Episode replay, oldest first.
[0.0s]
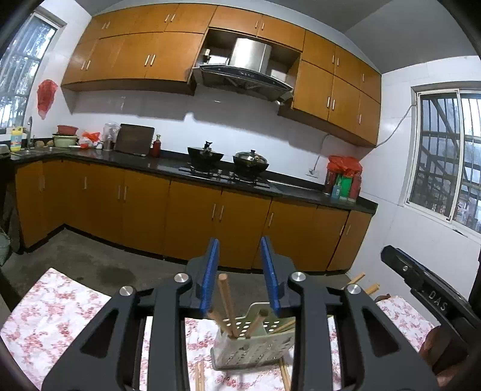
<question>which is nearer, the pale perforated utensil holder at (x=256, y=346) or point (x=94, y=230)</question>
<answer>pale perforated utensil holder at (x=256, y=346)</answer>
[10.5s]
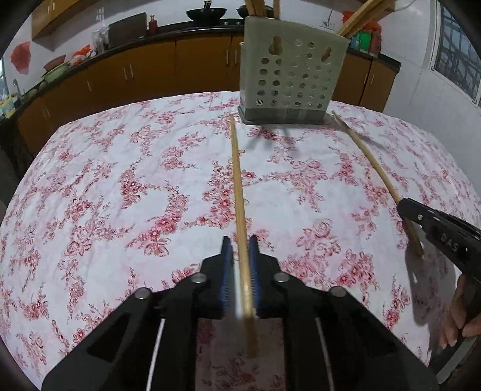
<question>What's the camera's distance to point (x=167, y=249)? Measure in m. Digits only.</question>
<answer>0.13</answer>
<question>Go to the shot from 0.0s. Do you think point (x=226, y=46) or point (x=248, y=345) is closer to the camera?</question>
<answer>point (x=248, y=345)</answer>
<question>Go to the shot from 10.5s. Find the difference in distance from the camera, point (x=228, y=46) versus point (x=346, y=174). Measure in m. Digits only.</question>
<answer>0.77</answer>
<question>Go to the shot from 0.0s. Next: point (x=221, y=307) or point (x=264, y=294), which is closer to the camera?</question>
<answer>point (x=221, y=307)</answer>
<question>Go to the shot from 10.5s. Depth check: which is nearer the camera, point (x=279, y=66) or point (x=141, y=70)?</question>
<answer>point (x=279, y=66)</answer>
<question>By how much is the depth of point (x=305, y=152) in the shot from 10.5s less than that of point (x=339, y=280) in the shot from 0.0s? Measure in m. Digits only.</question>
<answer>1.41</answer>
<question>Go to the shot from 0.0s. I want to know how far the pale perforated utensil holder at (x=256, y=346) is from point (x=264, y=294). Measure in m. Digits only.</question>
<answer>1.26</answer>
